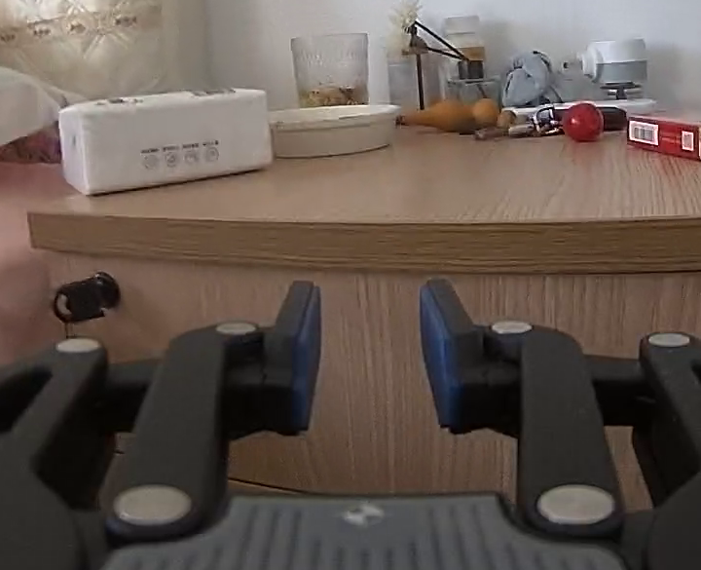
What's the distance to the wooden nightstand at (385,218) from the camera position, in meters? 0.336
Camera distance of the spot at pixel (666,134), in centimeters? 41.3
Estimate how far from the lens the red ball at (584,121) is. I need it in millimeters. 499
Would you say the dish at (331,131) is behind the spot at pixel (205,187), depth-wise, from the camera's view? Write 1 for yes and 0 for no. 1
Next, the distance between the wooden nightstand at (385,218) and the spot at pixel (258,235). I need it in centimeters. 6.4
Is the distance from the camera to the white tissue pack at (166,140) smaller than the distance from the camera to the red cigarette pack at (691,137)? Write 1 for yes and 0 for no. 0
